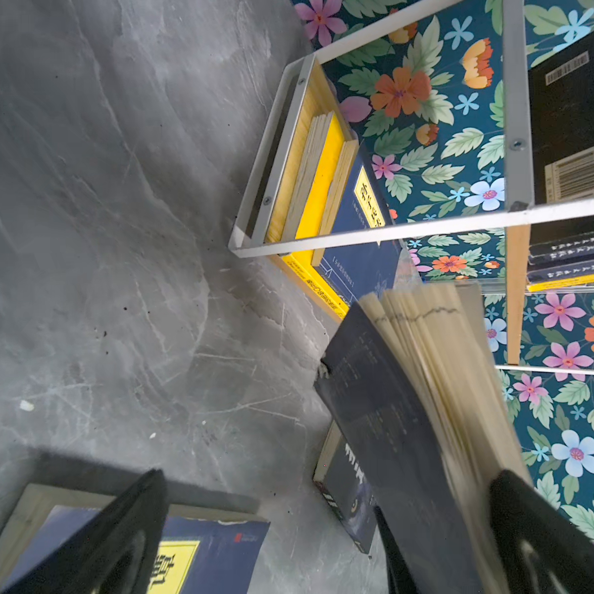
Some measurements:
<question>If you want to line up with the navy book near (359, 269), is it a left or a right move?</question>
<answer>right</answer>
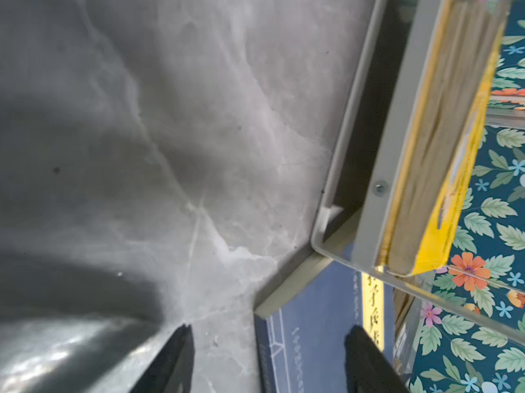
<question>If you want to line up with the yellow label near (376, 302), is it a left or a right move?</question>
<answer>right</answer>
